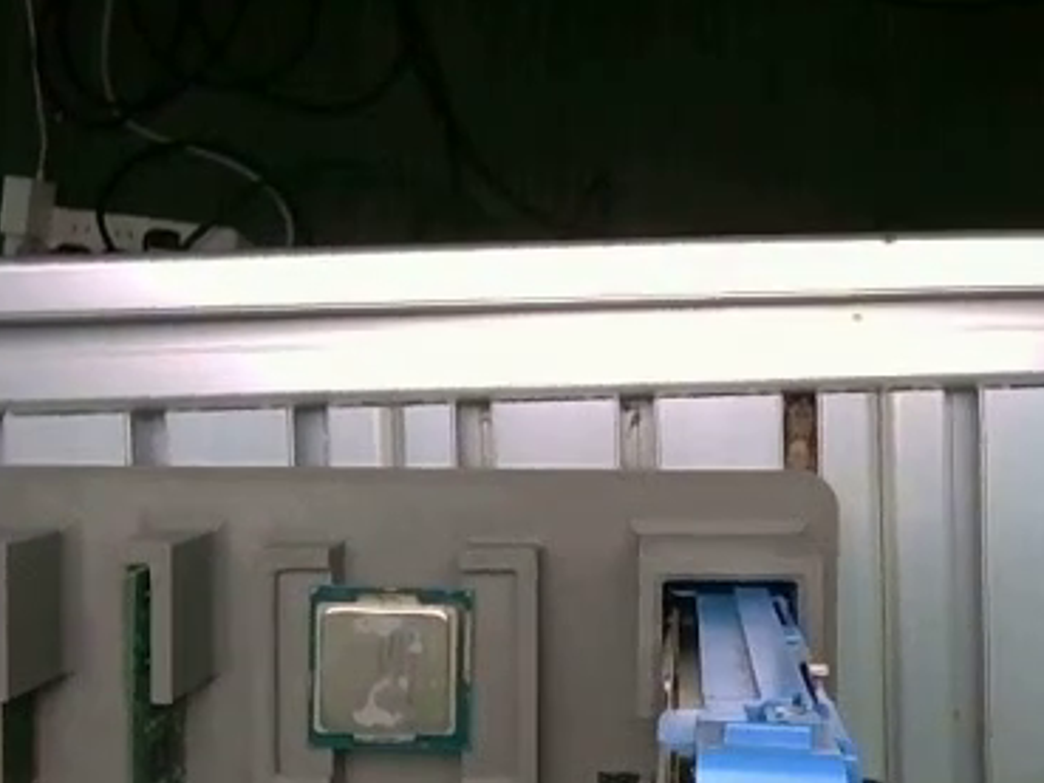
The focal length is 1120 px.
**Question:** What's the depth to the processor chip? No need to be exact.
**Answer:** 10in

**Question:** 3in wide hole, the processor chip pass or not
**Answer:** yes

